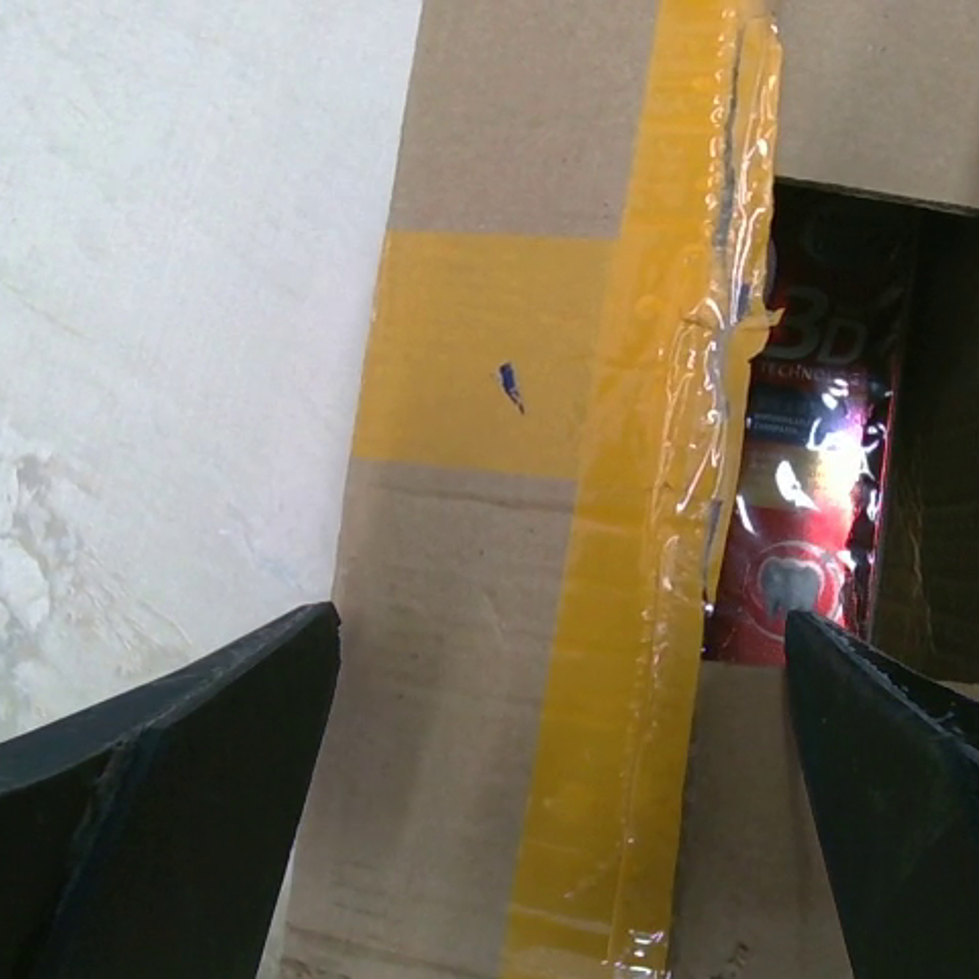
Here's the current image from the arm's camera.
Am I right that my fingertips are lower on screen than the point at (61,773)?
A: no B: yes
A: no

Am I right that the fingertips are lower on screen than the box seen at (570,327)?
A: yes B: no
A: yes

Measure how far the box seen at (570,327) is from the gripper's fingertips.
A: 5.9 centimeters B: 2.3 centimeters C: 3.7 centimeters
A: 5.9 centimeters

